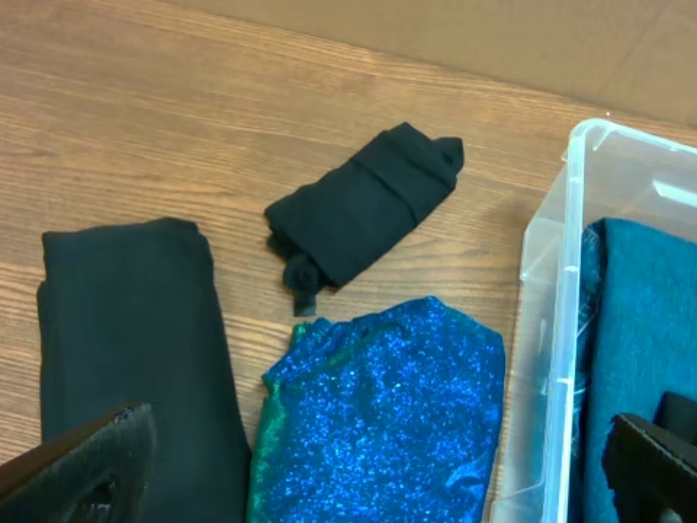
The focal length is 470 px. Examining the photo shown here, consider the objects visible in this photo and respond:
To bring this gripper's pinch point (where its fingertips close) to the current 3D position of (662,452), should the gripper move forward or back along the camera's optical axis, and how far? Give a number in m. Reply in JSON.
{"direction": "back", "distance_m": 0.022}

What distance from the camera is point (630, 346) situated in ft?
1.15

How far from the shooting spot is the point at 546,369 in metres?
0.36

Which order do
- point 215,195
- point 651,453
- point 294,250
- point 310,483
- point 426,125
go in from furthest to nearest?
point 426,125
point 215,195
point 294,250
point 310,483
point 651,453

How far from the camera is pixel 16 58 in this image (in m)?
0.53

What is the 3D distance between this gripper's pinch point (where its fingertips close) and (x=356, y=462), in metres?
0.23

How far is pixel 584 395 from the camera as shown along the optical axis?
342 millimetres

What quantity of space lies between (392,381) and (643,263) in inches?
9.65

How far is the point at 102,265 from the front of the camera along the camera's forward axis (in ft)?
1.18

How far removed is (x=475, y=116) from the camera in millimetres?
558

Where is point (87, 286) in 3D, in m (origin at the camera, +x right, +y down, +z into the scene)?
(-0.190, 0.019, 0.355)

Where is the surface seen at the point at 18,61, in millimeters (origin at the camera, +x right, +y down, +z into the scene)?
(-353, -214, 524)

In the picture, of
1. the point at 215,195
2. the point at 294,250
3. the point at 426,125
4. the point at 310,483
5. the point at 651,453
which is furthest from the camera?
the point at 426,125

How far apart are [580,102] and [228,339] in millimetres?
519

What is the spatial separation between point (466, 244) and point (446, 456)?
222mm

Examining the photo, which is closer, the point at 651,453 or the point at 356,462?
the point at 651,453

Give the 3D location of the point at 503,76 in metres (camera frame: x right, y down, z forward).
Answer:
(0.198, -0.237, 0.589)

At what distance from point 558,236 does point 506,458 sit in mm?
187

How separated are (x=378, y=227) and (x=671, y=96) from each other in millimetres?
439

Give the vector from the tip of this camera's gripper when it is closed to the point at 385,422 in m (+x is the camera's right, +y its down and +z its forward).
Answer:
(0.020, 0.075, 0.224)

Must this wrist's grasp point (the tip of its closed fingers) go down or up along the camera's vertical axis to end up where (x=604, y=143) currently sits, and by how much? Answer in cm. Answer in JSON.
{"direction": "up", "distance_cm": 13.4}

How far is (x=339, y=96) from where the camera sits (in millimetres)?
549

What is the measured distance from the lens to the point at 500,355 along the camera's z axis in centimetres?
37.2

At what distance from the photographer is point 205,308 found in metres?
0.37

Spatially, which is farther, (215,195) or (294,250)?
(215,195)

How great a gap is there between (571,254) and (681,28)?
1.225 ft

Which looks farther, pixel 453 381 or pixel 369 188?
pixel 369 188
